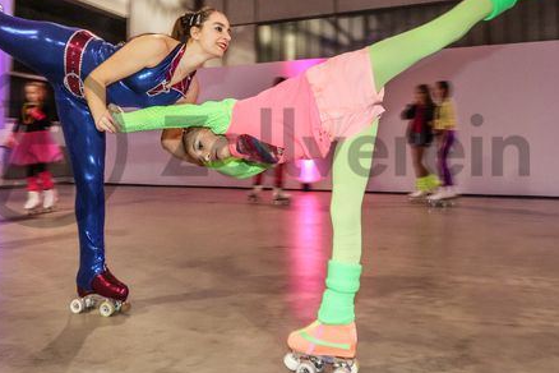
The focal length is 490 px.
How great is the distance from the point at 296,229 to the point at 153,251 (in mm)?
1119

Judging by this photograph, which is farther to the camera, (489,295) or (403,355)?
(489,295)

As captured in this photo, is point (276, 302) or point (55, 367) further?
point (276, 302)

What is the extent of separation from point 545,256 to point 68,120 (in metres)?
2.37

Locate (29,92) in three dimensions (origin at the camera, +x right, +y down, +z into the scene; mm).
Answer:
(-2204, -827, 4163)

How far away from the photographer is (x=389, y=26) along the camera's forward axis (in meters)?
9.53

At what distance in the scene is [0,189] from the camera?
5.92 meters

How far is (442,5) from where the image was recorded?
9.16m

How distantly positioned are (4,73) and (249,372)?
239 inches

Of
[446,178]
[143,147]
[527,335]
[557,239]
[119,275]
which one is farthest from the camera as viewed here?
[143,147]

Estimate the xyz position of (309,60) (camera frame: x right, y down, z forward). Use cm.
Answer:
(41, -178, 686)

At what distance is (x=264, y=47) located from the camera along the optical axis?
10.4m

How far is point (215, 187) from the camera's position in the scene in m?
7.47

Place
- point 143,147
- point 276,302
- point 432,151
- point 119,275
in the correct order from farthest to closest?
point 143,147 > point 432,151 > point 119,275 > point 276,302

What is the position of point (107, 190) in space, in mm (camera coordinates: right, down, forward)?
(-2363, 55, 6659)

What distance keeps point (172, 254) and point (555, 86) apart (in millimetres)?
5301

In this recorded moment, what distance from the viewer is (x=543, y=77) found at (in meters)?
5.97

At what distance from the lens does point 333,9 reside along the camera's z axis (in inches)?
387

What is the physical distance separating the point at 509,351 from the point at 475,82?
548 centimetres

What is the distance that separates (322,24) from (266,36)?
49.6 inches

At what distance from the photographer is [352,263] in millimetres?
1212

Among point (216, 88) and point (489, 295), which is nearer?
point (489, 295)

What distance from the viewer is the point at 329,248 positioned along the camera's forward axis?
8.97 feet
